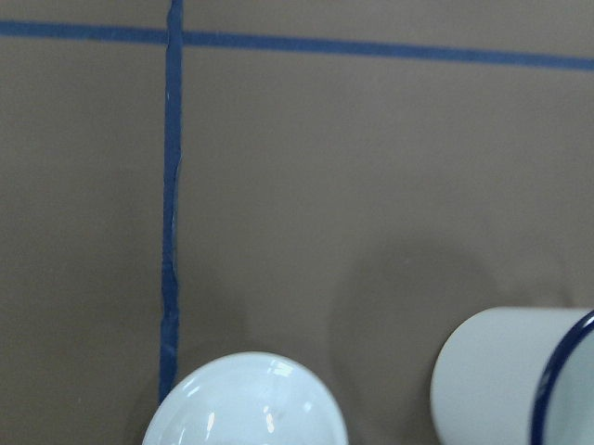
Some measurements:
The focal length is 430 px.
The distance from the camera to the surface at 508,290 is 31.7 cm.
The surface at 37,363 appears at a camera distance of 24.3 cm.
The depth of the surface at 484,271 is 31.5 cm.
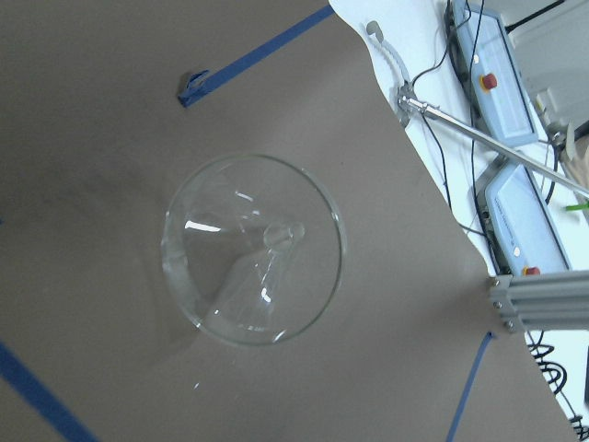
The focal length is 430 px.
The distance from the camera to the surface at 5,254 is 21.3 cm.
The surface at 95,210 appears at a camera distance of 24.6 cm.
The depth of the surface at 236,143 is 32.2 cm.
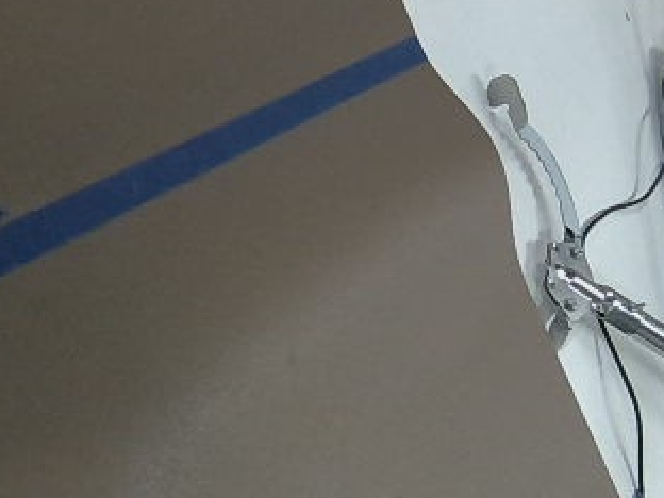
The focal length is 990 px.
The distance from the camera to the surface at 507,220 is 37.1 cm.
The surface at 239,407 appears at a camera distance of 26.0 cm.
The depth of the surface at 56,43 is 24.9 cm.
